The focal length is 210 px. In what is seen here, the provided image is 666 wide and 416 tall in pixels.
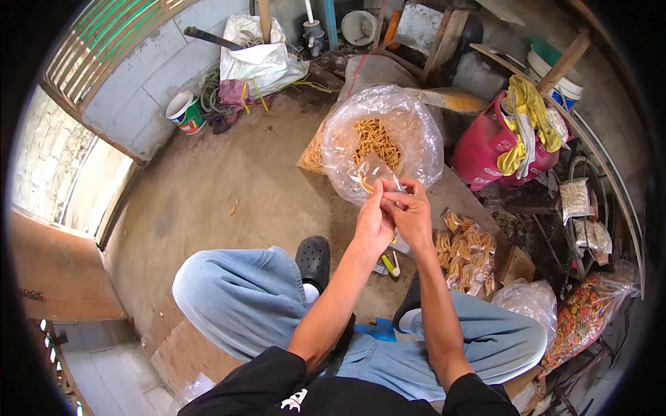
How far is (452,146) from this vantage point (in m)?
0.743

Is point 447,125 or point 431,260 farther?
point 447,125

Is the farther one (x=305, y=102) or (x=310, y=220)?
(x=305, y=102)

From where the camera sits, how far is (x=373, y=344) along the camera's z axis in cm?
42.8

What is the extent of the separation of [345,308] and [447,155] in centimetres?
75.1

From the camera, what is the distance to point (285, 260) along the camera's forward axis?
1.739 feet

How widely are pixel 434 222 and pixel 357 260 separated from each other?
52.6 cm

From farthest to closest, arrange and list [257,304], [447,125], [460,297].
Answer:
[447,125], [460,297], [257,304]

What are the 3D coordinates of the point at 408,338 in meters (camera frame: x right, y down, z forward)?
(0.263, 0.445, 0.651)

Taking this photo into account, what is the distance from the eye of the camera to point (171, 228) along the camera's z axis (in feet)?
2.606

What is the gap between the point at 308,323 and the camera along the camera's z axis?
0.336 meters

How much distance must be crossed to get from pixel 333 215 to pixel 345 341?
1.496 feet

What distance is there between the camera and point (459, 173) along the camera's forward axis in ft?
2.504

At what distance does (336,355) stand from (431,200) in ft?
2.090

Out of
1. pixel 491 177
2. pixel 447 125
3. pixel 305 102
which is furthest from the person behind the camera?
pixel 305 102

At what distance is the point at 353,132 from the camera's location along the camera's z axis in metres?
0.584

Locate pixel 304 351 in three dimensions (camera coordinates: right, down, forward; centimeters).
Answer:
(-5.5, 23.7, 31.4)

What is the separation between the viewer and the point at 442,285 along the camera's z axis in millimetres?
339

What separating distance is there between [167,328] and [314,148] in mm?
1064

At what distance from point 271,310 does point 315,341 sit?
0.313ft

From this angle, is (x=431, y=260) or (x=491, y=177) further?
(x=491, y=177)

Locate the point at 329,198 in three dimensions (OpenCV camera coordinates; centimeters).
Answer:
(-2.4, -6.5, 78.9)

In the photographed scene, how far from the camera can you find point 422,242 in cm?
35.4
